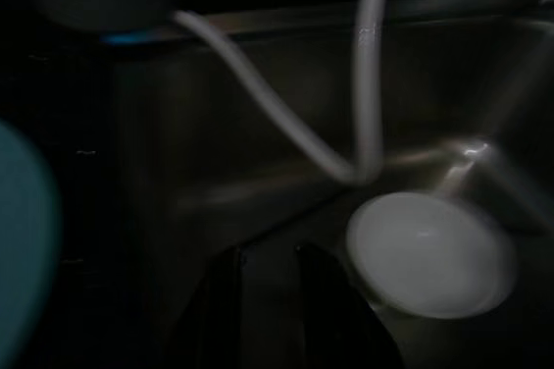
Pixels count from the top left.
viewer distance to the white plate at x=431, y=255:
43.2 centimetres
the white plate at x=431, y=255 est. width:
19.2 centimetres
